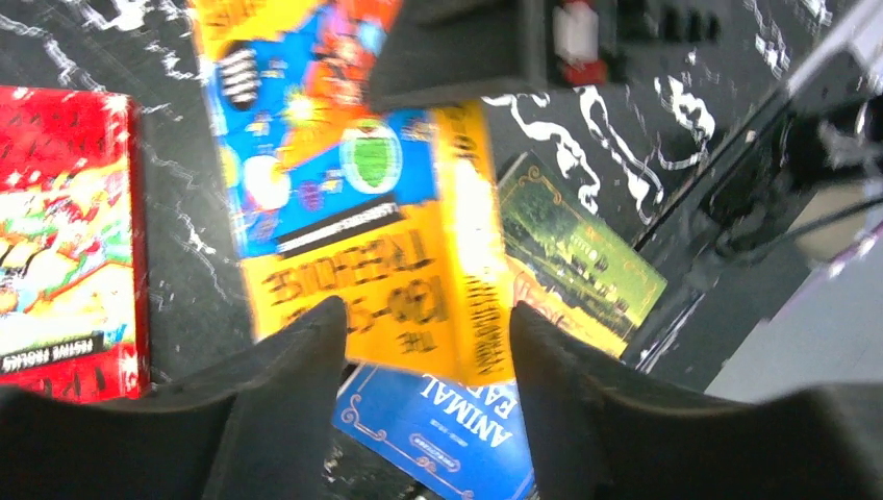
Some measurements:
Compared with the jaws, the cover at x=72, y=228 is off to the left.
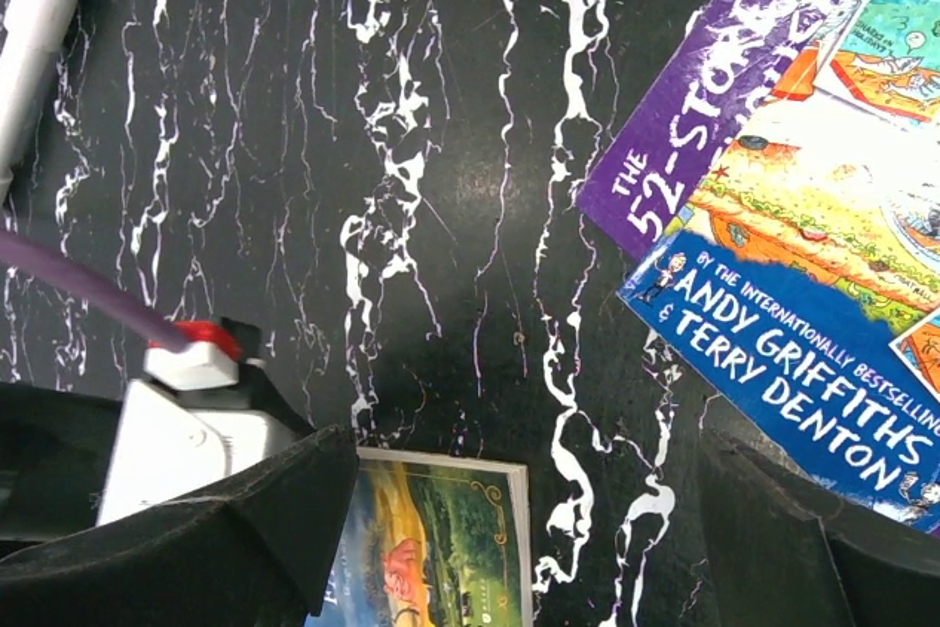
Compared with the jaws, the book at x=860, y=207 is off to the right.
